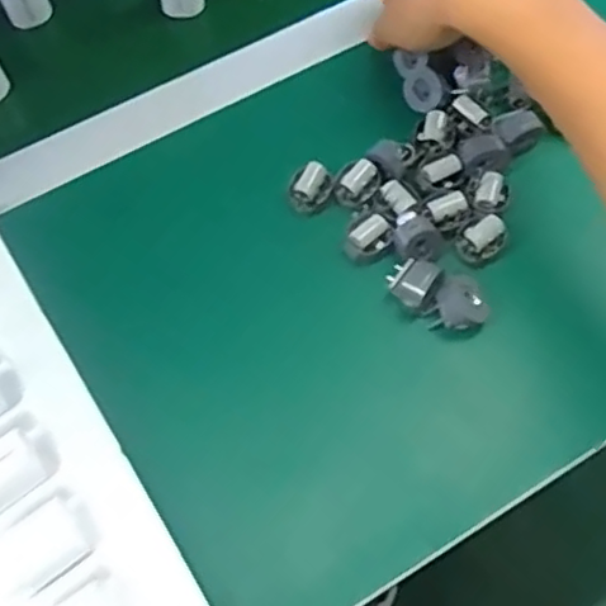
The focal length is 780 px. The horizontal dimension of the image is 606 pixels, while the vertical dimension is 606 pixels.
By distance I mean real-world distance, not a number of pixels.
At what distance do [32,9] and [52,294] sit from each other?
0.21 meters

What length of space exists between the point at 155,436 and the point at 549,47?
1.292ft

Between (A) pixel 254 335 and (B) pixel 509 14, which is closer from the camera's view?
(B) pixel 509 14

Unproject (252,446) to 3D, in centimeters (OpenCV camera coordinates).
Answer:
(-3.7, 10.6, 60.7)

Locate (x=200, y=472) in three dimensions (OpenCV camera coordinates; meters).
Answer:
(-0.076, 0.124, 0.609)

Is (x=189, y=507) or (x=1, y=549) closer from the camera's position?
(x=1, y=549)

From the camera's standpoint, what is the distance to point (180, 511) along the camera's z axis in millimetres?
610

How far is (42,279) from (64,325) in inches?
1.59

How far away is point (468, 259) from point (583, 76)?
126 mm

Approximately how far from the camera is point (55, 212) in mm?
497

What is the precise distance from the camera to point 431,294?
43.3 centimetres

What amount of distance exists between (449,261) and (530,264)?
130 millimetres

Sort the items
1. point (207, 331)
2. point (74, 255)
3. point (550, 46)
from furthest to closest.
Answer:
point (207, 331) → point (74, 255) → point (550, 46)

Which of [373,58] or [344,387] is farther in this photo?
[344,387]

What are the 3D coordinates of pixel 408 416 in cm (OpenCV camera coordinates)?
(8.1, 8.4, 60.8)

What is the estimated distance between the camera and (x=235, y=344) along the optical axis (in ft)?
1.94

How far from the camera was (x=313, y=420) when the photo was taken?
0.61 m

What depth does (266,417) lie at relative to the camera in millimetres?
607

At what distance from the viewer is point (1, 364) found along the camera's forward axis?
44.1cm

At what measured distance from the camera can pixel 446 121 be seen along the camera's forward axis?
0.48 meters

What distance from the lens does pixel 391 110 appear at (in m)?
0.55

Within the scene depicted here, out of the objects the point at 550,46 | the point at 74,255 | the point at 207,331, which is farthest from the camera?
the point at 207,331

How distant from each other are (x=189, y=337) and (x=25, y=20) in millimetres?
261
